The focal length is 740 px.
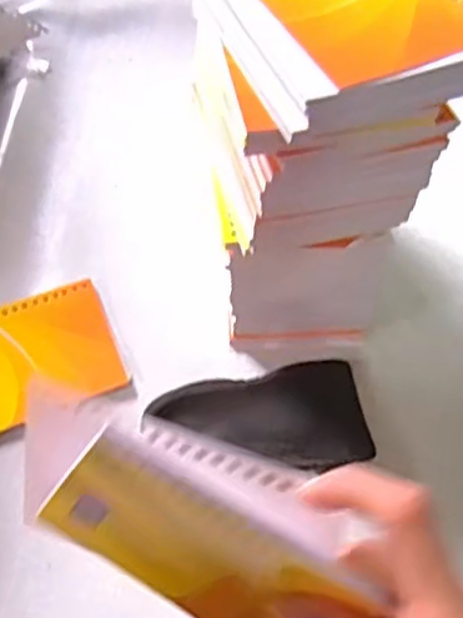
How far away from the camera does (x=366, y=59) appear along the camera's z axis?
0.290 m

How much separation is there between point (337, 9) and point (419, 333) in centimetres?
20.7

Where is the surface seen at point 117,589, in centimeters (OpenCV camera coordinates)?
(-5.7, 13.8, 38.0)

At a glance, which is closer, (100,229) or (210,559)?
(210,559)

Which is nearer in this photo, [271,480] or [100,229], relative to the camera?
[271,480]

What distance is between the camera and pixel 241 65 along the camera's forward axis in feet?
1.017

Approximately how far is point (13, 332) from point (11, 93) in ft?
0.763

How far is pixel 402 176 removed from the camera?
0.332 meters

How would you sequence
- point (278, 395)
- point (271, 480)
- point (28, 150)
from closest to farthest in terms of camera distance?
1. point (271, 480)
2. point (278, 395)
3. point (28, 150)

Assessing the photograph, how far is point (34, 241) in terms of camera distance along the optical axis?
49.8 cm

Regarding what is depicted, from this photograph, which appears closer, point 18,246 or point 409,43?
point 409,43

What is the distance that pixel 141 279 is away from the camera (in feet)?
1.630

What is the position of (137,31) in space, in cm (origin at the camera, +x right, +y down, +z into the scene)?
(-8.1, -24.1, 62.0)

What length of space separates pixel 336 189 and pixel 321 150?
29 millimetres

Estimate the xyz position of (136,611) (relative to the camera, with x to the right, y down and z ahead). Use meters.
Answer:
(-0.047, 0.147, 0.376)

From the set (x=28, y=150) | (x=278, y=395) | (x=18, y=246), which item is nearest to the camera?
(x=278, y=395)

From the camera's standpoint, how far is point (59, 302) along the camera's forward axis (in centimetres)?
45.8

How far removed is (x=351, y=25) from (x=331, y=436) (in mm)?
213

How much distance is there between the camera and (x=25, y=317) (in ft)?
1.485

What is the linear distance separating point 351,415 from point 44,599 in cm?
18.4

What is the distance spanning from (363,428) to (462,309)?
0.105 m

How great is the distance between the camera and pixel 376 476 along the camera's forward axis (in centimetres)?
24.9

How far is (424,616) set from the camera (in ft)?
0.768
